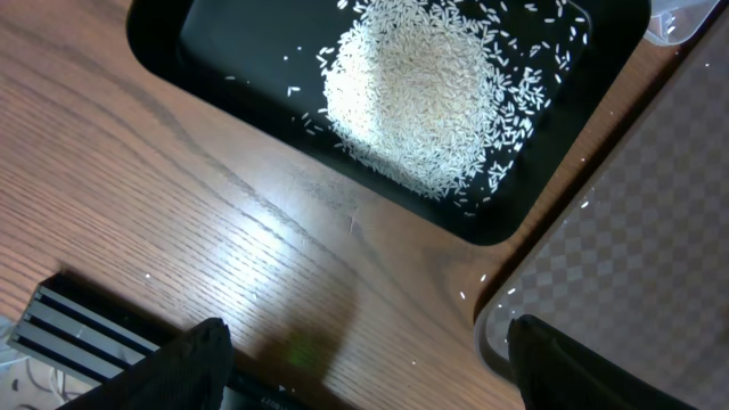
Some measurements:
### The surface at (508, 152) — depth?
275 mm.

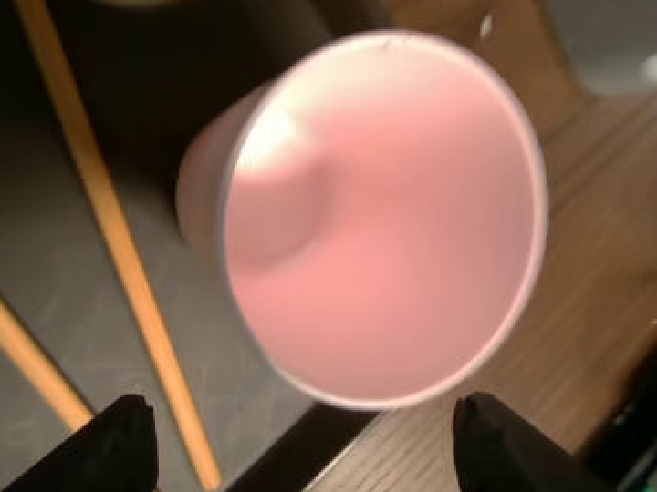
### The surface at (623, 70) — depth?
232 mm.

